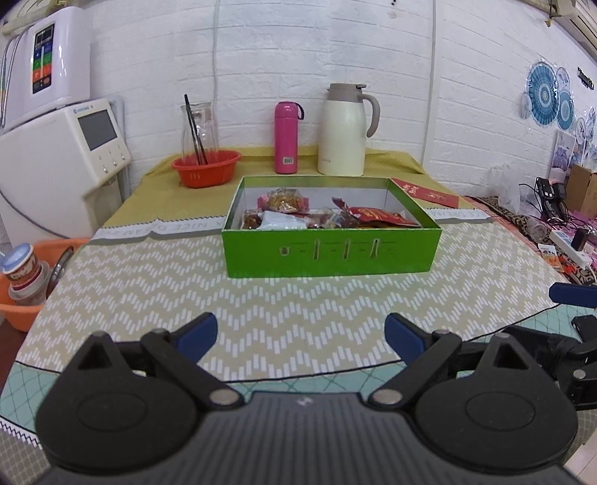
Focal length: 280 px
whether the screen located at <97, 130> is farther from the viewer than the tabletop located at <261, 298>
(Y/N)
Y
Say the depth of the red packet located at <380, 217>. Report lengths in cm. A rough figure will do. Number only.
39
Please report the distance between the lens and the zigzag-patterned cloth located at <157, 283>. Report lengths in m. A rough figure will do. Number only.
0.33
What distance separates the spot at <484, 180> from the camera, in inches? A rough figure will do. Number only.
37
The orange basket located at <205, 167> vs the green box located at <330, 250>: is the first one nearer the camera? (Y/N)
N
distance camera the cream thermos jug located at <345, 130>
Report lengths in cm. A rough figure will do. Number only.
67
